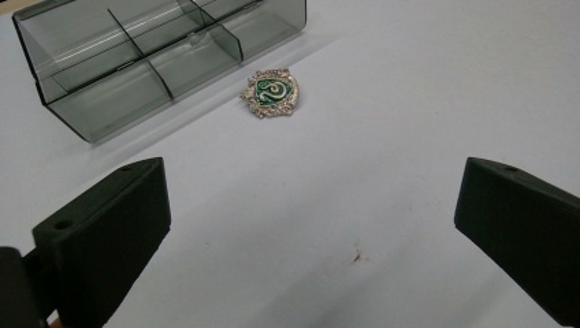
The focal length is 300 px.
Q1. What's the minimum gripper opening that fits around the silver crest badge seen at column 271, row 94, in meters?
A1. 0.039 m

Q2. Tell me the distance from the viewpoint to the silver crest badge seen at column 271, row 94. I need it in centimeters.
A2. 19.8 cm

